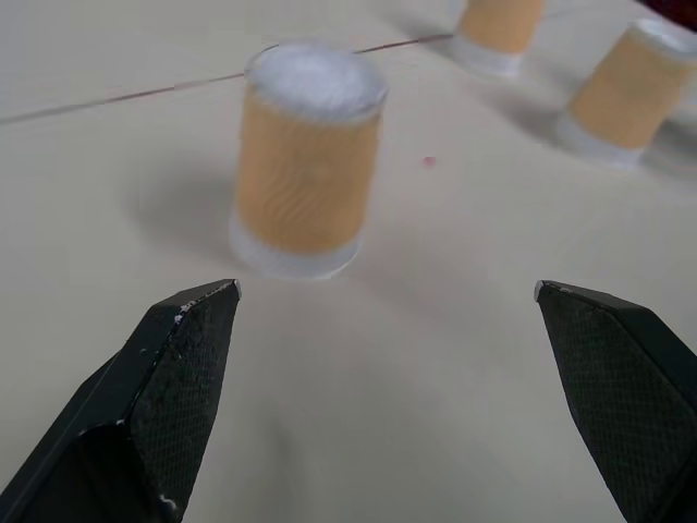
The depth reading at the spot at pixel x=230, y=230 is 21.2 centimeters.
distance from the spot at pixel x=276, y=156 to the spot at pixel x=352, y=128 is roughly 3.0 centimeters
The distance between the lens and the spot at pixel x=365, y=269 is 21.6 centimeters.
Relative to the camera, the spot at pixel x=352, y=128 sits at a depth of 15.8 centimeters.
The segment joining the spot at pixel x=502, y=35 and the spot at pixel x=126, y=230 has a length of 33.2 centimeters.
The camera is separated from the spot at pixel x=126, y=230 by 20.3 centimeters.
